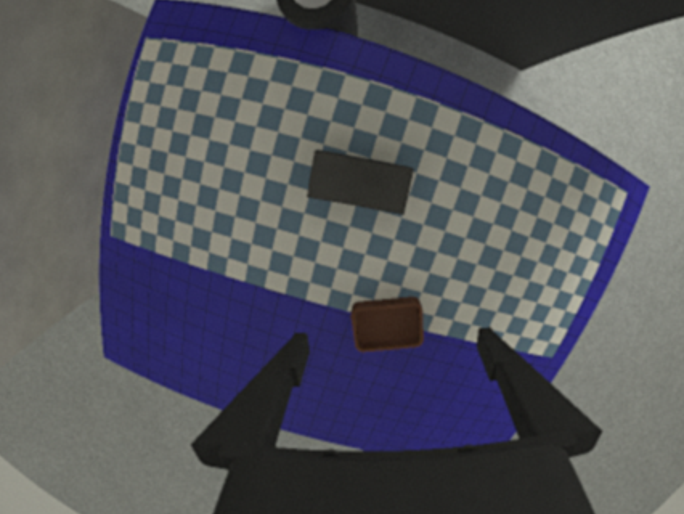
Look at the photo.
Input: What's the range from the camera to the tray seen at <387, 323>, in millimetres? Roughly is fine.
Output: 447
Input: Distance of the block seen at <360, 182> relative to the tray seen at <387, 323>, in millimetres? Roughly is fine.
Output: 191
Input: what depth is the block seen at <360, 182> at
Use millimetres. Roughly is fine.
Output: 363
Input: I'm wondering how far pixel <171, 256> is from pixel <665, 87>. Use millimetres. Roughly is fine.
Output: 1865
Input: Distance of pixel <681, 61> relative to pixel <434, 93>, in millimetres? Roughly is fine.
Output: 1680
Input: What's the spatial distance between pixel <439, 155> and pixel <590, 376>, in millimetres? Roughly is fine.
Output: 1715
